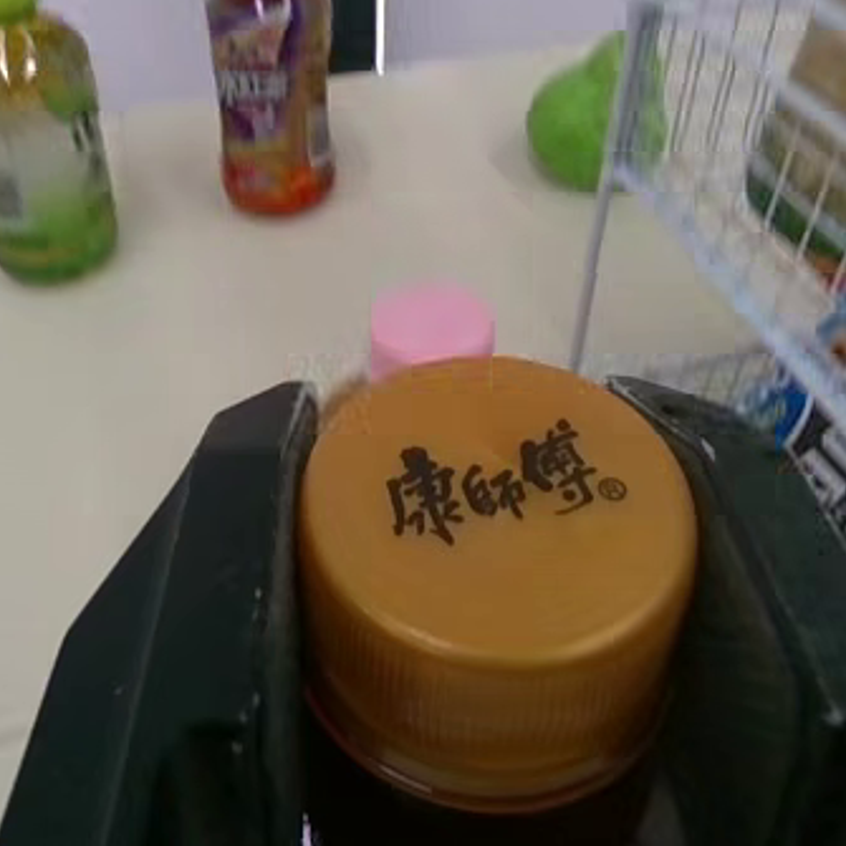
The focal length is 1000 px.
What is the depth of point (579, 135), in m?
0.533
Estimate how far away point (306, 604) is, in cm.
7.2
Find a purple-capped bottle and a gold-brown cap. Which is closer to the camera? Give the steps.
Purple-capped bottle: pixel (266, 61), depth ≈ 47.8 cm
Gold-brown cap: pixel (496, 554), depth ≈ 6.9 cm
Comparison: 6.9 < 47.8
Closer: gold-brown cap
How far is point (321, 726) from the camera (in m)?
0.075
